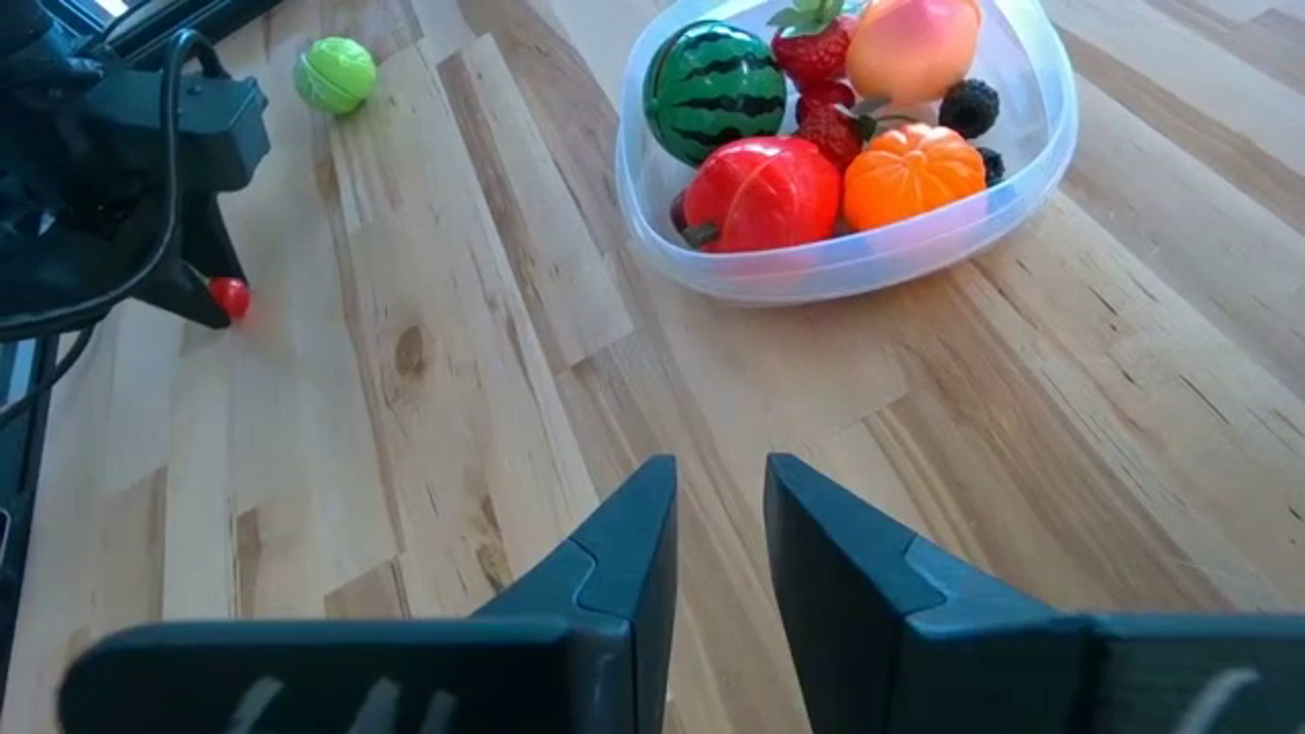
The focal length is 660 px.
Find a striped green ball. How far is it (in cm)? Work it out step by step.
Location: (714, 80)
Edges: (644, 116), (774, 61)
Apparent size = √((774 − 644)² + (116 − 61)²) = 141 px
True size ≈ 6.1 cm
Depth = focal length × true size / apparent size = 660 × 6.1 / 141 = 28.6 cm
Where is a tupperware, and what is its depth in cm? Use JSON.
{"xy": [853, 264], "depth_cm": 25.0}
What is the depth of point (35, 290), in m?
0.271
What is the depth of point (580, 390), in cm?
29.6
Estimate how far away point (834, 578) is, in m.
0.074
